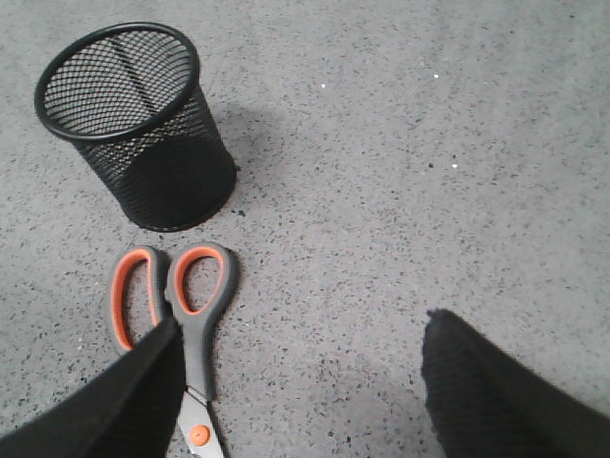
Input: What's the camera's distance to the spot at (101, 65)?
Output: 28.6 cm
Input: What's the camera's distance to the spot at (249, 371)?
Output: 26.2 cm
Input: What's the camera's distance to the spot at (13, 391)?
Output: 27.3 cm
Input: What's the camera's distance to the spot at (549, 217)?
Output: 28.6 cm
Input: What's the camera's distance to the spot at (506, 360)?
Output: 8.9 cm
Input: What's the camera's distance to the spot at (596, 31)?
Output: 36.4 cm
